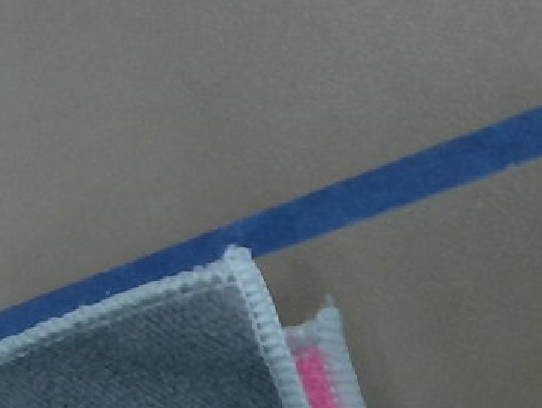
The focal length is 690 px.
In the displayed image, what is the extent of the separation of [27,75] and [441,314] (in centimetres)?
12.4

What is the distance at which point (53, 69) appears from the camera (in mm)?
185

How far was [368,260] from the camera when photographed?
0.160 metres

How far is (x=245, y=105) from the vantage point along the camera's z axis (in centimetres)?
17.0

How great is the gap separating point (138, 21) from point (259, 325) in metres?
0.084

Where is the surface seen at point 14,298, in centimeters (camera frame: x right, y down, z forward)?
(-7.1, 2.6, 18.4)

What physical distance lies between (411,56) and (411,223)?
0.037 metres

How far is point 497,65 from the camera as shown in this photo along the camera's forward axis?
0.513ft

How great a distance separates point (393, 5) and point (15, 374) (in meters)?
0.130

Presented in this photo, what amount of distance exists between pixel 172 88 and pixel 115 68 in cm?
1.7

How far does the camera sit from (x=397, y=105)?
0.161m

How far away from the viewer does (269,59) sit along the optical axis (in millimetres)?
170

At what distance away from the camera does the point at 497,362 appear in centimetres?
15.2

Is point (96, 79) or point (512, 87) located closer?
point (512, 87)

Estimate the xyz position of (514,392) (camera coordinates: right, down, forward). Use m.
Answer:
(0.052, 0.040, 0.150)

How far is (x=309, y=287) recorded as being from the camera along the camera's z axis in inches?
6.42

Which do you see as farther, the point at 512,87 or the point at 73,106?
the point at 73,106

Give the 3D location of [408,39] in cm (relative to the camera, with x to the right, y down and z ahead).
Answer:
(3.0, -3.6, 16.2)

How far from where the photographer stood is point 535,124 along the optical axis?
0.154m

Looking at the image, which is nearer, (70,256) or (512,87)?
(512,87)

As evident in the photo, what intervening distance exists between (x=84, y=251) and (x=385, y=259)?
0.257 ft
